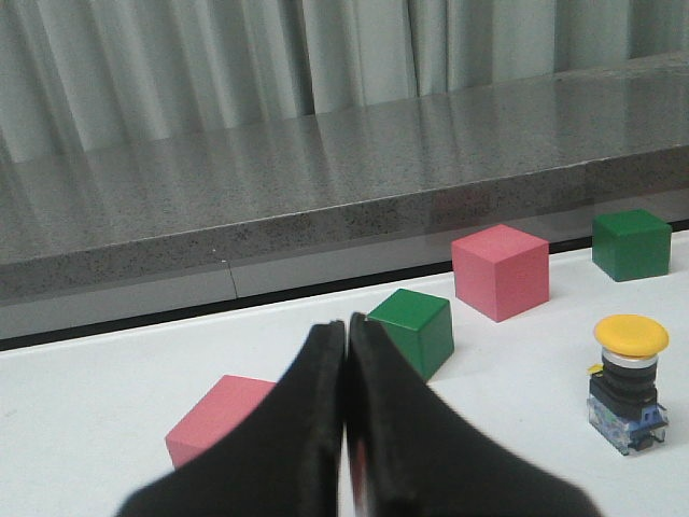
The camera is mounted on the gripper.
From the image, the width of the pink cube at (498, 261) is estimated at 8.1 cm.
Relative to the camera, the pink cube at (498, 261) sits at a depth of 44.5 cm.
